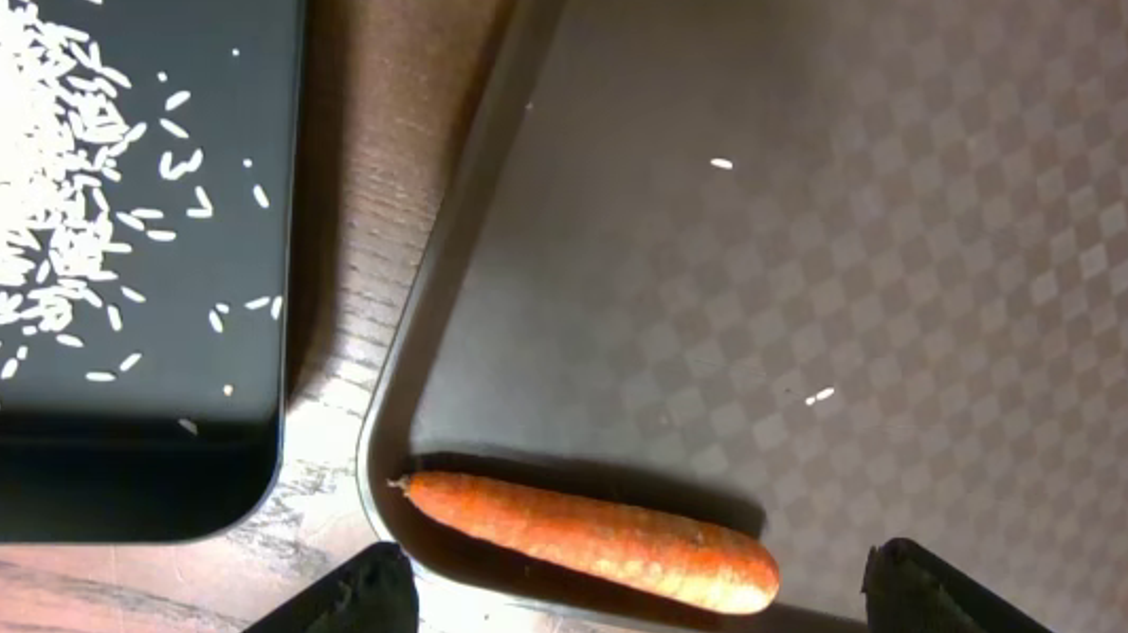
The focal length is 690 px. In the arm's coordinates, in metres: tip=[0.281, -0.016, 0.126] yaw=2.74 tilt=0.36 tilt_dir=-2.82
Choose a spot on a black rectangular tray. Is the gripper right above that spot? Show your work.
Black rectangular tray: at (858, 293)
Going straight down, the gripper lands at: (519, 350)
Error right in the picture ≈ 0.121 m
Error up in the picture ≈ 0.014 m
Picture right, in the arm's axes = (cos(yaw), sin(yaw)) = (cos(2.74), sin(2.74)) = (-0.920, 0.391)
Picture up, in the arm's axes = (-sin(yaw), cos(yaw)) = (-0.391, -0.920)
Move = error right × picture right + error up × picture up = 0.121 × (-0.920, 0.391) + 0.014 × (-0.391, -0.920) = (-0.117, 0.034) m
Target = tip + move = (0.281, -0.016) + (-0.117, 0.034) = (0.164, 0.018) m
Distance to move = √((-0.117)² + 0.034²) = 0.122 m
Lined up (within 0.02 m)? 0.122 ≥ 0.02, so no
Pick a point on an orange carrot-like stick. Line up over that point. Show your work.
Orange carrot-like stick: at (669, 555)
Going straight down, the gripper lands at: (519, 350)
Error right in the picture ≈ 0.045 m
Error up in the picture ≈ -0.067 m
Picture right, in the arm's axes = (cos(yaw), sin(yaw)) = (cos(2.74), sin(2.74)) = (-0.920, 0.391)
Picture up, in the arm's axes = (-sin(yaw), cos(yaw)) = (-0.391, -0.920)
Move = error right × picture right + error up × picture up = 0.045 × (-0.920, 0.391) + (-0.067) × (-0.391, -0.920) = (-0.015, 0.079) m
Target = tip + move = (0.281, -0.016) + (-0.015, 0.079) = (0.266, 0.063) m
Distance to move = √((-0.015)² + 0.079²) = 0.080 m
Lined up to begin with (within 0.02 m)? 0.080 ≥ 0.02, so no
